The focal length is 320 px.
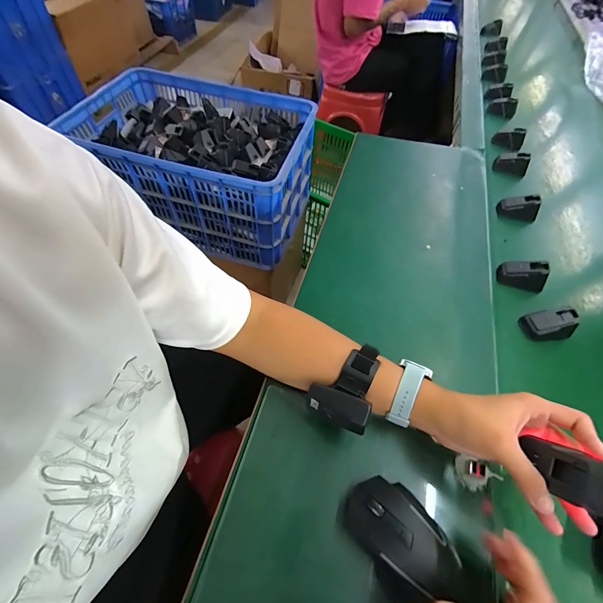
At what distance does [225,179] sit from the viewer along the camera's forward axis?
2.357ft

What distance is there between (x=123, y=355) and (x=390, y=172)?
2.081 ft

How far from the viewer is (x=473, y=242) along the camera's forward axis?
0.564m

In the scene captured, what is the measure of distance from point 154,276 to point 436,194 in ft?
1.915

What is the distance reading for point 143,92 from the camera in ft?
3.427

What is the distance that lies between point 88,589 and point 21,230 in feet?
1.002

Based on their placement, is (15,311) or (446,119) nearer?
(15,311)

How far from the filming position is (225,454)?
24.46 inches

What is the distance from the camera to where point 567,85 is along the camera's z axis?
103.3 centimetres

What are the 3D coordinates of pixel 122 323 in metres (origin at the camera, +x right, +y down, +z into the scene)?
(-0.152, 0.018, 0.270)

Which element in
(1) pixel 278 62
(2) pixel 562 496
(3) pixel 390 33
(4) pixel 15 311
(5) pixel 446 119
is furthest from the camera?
(1) pixel 278 62

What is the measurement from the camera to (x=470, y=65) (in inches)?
41.14

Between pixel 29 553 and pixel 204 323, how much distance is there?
0.204 meters

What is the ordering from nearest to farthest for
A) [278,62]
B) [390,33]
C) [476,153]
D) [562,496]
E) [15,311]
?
[15,311], [562,496], [476,153], [390,33], [278,62]

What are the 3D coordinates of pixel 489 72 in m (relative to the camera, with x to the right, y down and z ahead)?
(0.570, -0.695, 0.968)

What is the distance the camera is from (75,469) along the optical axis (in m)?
0.292

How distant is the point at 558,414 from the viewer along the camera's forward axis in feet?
0.988

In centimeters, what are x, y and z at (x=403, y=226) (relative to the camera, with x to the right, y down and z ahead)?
(19.7, -14.6, 61.6)

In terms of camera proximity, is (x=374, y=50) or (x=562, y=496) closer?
(x=562, y=496)

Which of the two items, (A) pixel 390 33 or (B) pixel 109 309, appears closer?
(B) pixel 109 309

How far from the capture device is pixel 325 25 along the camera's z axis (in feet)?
4.324

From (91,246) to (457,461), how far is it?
41.8cm

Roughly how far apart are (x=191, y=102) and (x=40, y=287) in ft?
3.400
